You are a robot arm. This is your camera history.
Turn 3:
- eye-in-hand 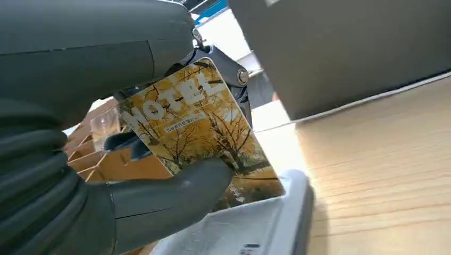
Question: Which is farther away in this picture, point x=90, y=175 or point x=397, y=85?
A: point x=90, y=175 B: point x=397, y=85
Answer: B

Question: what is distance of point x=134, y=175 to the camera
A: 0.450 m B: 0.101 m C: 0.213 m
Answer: C

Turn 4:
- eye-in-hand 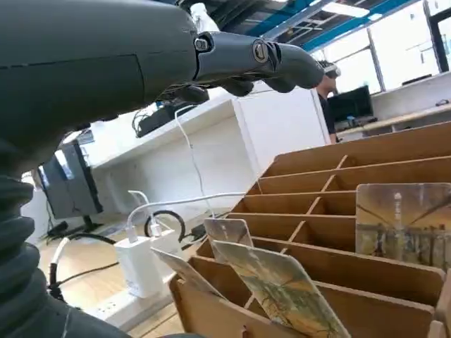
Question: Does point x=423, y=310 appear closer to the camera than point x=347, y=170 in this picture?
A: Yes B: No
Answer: A

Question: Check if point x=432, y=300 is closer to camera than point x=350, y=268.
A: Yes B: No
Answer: A

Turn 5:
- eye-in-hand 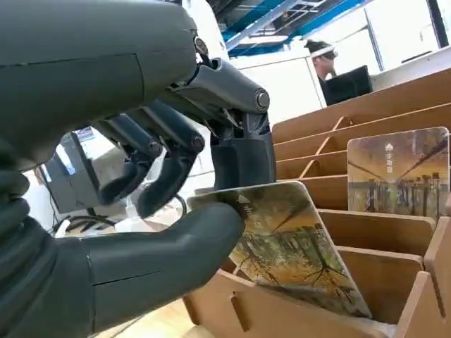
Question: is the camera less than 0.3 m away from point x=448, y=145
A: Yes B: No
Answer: A

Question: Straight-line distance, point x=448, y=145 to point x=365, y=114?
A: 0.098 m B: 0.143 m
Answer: A

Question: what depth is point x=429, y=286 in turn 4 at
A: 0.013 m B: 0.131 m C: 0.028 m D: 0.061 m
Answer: B

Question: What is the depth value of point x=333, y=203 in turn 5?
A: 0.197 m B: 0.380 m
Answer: A

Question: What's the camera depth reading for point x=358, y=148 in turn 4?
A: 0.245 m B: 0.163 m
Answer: A

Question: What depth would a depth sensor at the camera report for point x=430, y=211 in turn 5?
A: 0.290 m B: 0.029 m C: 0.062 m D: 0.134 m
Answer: D

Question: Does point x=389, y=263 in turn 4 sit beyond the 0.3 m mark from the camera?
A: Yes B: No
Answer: B

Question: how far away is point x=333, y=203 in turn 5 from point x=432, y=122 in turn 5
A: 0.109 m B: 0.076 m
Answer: B

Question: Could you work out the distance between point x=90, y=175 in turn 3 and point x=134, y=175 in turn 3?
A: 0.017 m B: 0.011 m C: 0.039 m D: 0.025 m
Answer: C

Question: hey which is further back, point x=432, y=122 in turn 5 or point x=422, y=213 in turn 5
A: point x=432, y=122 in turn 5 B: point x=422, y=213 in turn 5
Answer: A

